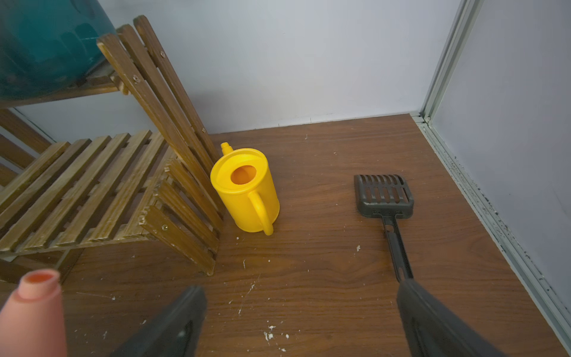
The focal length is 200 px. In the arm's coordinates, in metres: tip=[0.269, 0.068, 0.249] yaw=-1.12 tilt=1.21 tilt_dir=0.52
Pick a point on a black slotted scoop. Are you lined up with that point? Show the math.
Black slotted scoop: at (385, 194)
Where the gripper would land if lowered vertically: (325, 346)
Gap right in the picture ≈ 0.125 m
Gap up in the picture ≈ 0.197 m
Picture right, in the arm's axes = (cos(yaw), sin(yaw)) = (cos(-1.12), sin(-1.12)) = (0.436, -0.900)
Picture up, in the arm's axes = (-sin(yaw), cos(yaw)) = (0.900, 0.436)
Move = gap right × picture right + gap up × picture up = 0.125 × (0.436, -0.900) + 0.197 × (0.900, 0.436) = (0.232, -0.027) m
Goal = tip + move = (0.269, 0.068) + (0.232, -0.027) = (0.501, 0.041) m
Length of the move = √(0.232² + (-0.027)²) = 0.234 m
Lined up (within 0.02 m)? 0.234 ≥ 0.02, so no
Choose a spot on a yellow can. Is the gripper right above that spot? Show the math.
Yellow can: at (245, 188)
Where the gripper would land if lowered vertically: (325, 346)
Gap right in the picture ≈ -0.097 m
Gap up in the picture ≈ 0.166 m
Picture right, in the arm's axes = (cos(yaw), sin(yaw)) = (cos(-1.12), sin(-1.12)) = (0.436, -0.900)
Picture up, in the arm's axes = (-sin(yaw), cos(yaw)) = (0.900, 0.436)
Move = gap right × picture right + gap up × picture up = -0.097 × (0.436, -0.900) + 0.166 × (0.900, 0.436) = (0.107, 0.160) m
Goal = tip + move = (0.269, 0.068) + (0.107, 0.160) = (0.376, 0.228) m
Length of the move = √(0.107² + 0.160²) = 0.192 m
Lined up (within 0.02 m)? 0.192 ≥ 0.02, so no
